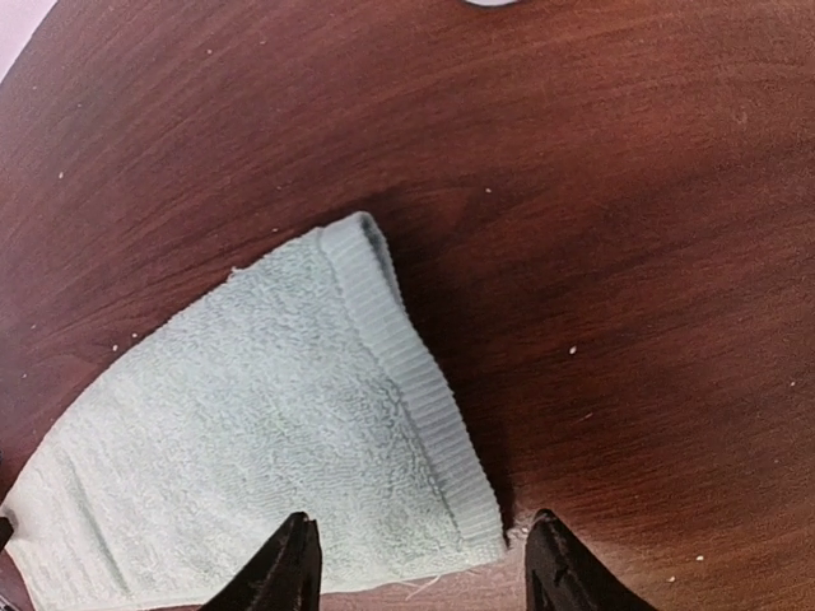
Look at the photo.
Move the jaws to point at the towel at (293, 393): how far each way? In cm, please.
Answer:
Left by 4.1 cm, up by 0.6 cm.
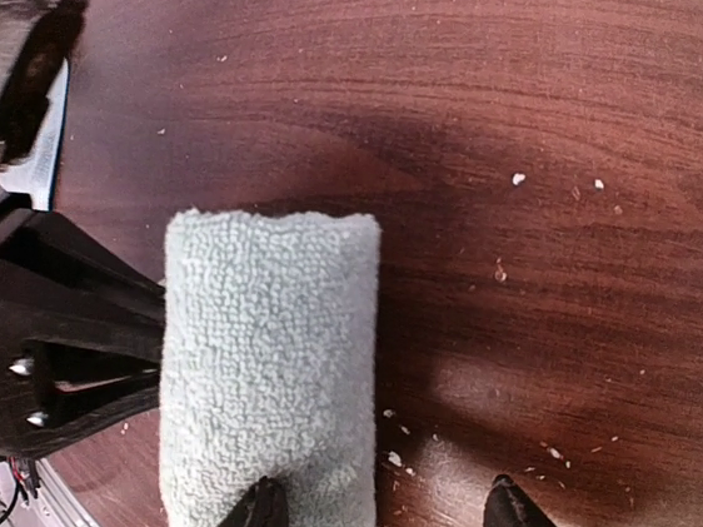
Move the jaws to point at the light blue towel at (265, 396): how far each way? In cm, please.
Answer:
Left by 2.4 cm, up by 3.2 cm.
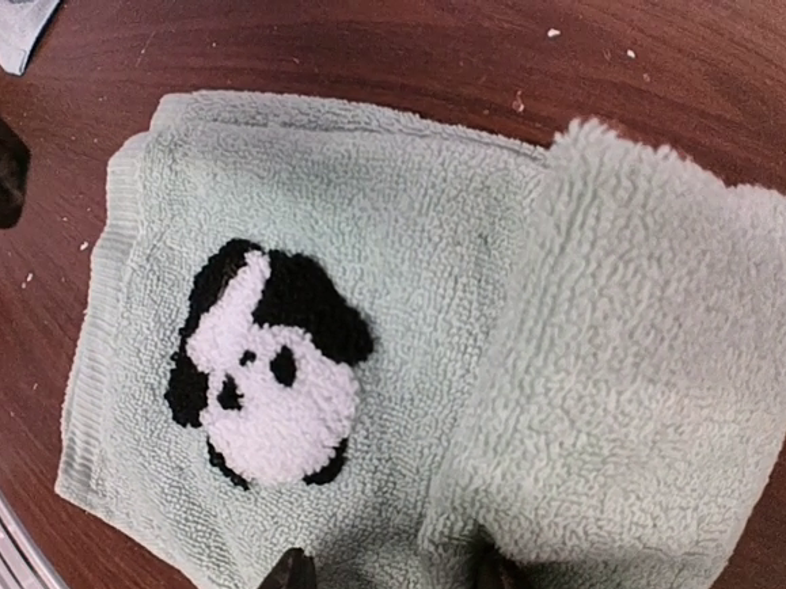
Move the jaws to point at the towel at (390, 342): how far each way? In cm, please.
Answer:
Left by 0.1 cm, up by 4.4 cm.
